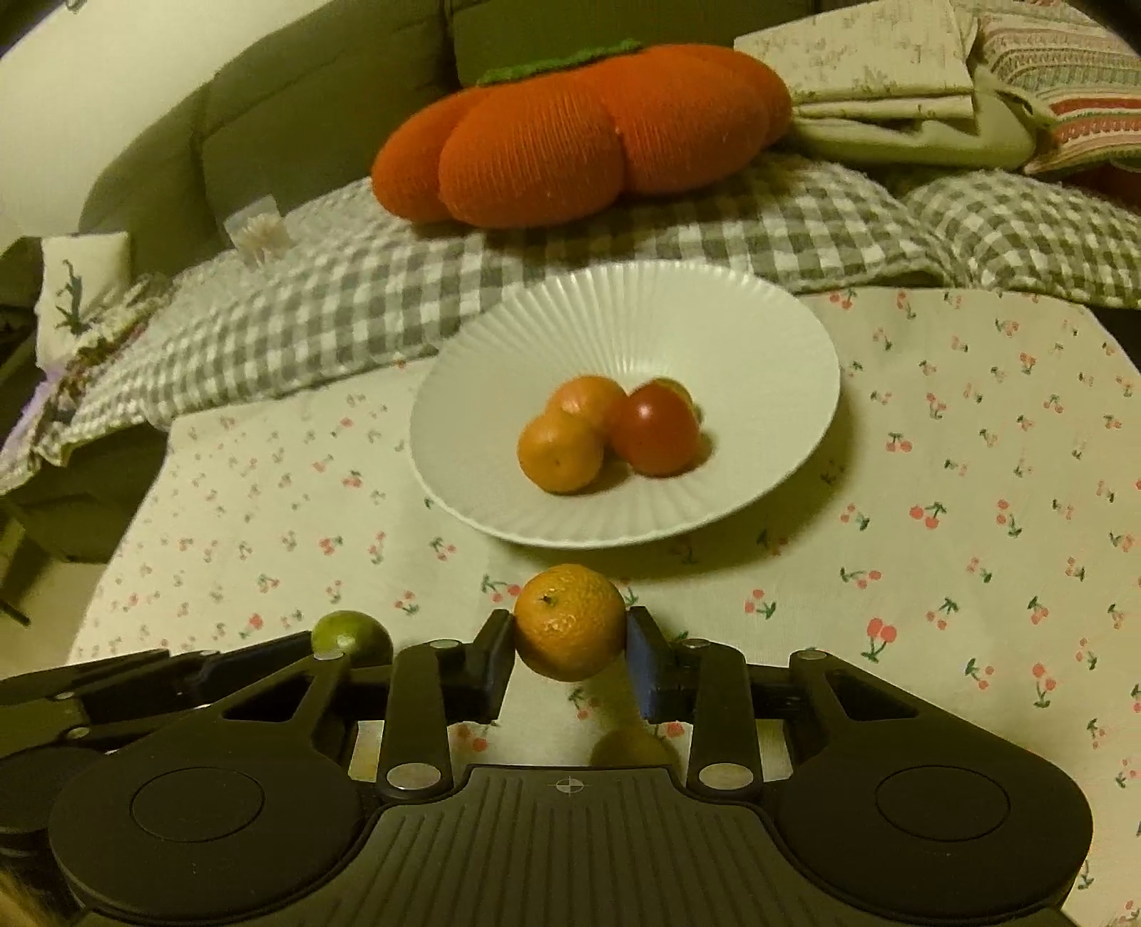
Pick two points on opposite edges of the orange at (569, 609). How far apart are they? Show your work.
Actual span ~ 3.0 cm
Opposite edges: (569, 564), (569, 681)
Span in the image = 681 - 564 = 117 px
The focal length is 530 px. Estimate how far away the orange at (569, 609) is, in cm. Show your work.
Distance from the camera = focal length * actual span / span in the image = 530 * 3.0 / 117 = 13.6 cm
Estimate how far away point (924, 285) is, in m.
0.270
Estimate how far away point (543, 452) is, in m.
0.219
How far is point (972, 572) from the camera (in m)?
0.173
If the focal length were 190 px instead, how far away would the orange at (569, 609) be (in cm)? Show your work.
Distance from the camera = focal length * actual span / span in the image = 190 * 3.0 / 117 = 4.9 cm
